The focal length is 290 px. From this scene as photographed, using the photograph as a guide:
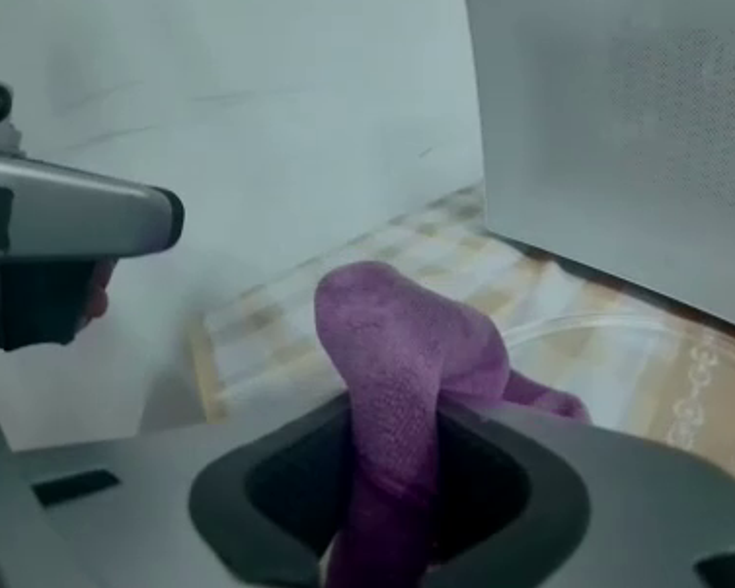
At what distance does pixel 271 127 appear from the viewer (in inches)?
14.44

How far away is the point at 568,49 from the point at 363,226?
0.405 meters

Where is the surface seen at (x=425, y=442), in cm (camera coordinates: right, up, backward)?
(1.8, -4.8, -9.0)

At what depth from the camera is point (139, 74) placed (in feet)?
0.827

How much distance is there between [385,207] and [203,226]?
303mm

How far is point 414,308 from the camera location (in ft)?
0.348

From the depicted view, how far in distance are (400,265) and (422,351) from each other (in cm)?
20.9

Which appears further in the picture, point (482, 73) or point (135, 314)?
point (135, 314)

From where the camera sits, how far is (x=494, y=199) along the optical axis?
0.262 m

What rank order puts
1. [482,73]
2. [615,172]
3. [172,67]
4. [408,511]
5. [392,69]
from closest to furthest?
[408,511]
[615,172]
[482,73]
[172,67]
[392,69]

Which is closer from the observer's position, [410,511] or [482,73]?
[410,511]

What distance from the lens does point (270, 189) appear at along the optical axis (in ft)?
1.313

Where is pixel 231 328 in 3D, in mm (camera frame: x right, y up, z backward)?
(-132, -35, -278)

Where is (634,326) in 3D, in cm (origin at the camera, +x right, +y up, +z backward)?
(18.4, -2.9, -16.0)

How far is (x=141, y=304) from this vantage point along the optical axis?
1.178 ft

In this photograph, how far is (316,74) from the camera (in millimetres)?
364

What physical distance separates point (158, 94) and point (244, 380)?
35.3 centimetres

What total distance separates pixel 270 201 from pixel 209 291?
15.7 cm

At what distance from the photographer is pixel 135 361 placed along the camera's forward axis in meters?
0.378

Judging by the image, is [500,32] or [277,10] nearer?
[500,32]

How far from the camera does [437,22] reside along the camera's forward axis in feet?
1.371

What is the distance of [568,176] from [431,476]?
221 mm

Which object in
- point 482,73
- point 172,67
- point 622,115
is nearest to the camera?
point 622,115
